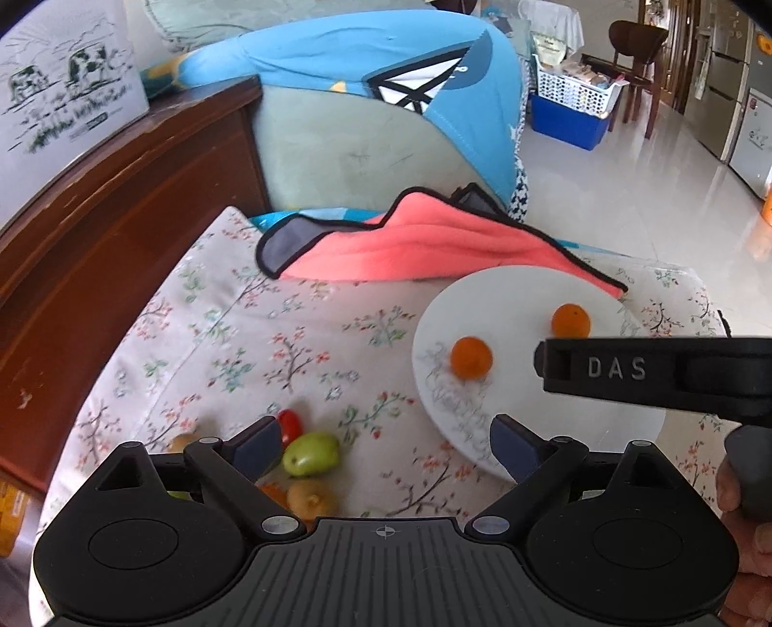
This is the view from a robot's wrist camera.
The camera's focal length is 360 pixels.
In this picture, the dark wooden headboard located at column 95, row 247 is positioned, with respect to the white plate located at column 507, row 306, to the left.
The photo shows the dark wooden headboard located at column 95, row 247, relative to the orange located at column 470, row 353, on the left.
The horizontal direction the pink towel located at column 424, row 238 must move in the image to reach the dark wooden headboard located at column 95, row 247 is left.
